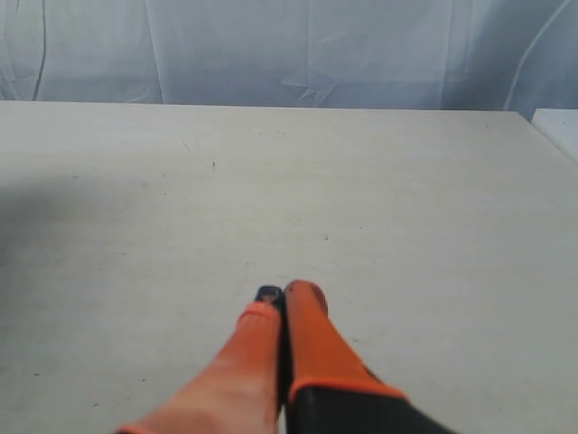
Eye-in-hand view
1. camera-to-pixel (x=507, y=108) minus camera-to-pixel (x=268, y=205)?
~309 mm
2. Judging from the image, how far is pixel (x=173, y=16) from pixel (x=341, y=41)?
~264 mm
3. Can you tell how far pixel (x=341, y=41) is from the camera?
~708 mm
